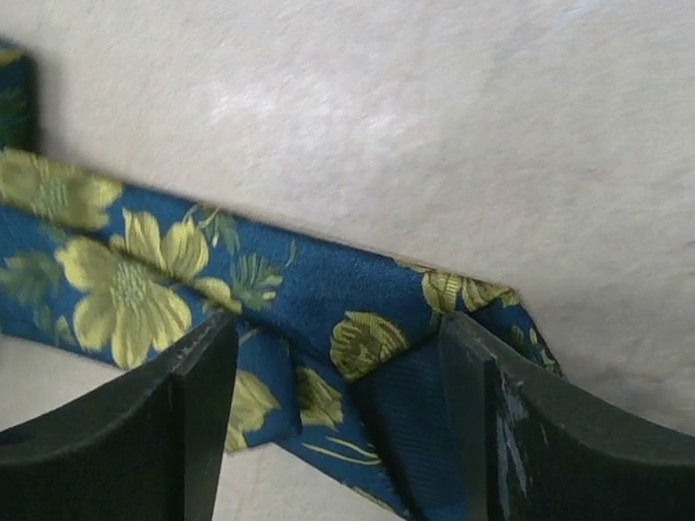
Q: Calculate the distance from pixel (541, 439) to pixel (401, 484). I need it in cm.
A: 9.5
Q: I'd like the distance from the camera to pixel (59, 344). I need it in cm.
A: 18.2
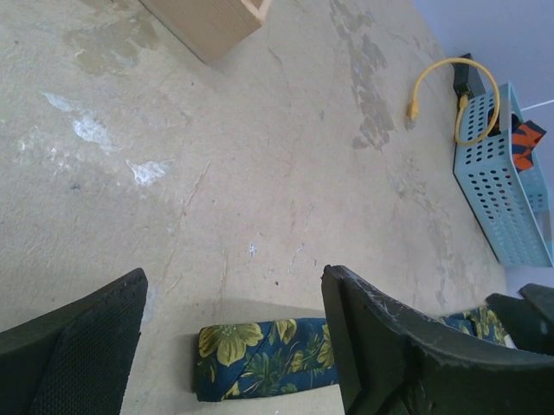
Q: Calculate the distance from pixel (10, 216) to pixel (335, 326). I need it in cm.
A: 14.0
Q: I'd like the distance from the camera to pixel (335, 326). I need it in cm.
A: 14.2
